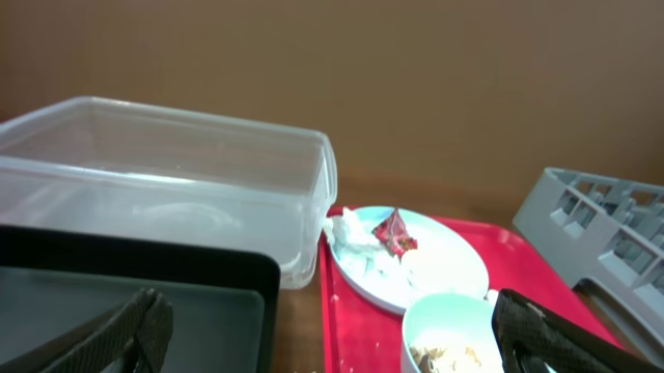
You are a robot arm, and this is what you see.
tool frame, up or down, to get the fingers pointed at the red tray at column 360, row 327 It's down.
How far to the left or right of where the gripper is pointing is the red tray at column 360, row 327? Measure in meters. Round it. Probably 0.03 m right.
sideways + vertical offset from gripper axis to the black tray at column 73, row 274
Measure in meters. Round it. It's 0.23 m left and 0.13 m down.
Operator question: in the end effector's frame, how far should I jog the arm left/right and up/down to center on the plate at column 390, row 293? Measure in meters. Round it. Shift 0.06 m right and 0.17 m down.
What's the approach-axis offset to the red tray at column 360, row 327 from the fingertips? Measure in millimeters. Around 149 mm forward.
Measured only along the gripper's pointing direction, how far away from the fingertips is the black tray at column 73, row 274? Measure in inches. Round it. 6 in in the pointing direction.
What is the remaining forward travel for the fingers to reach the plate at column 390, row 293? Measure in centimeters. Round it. That'd be 19 cm.
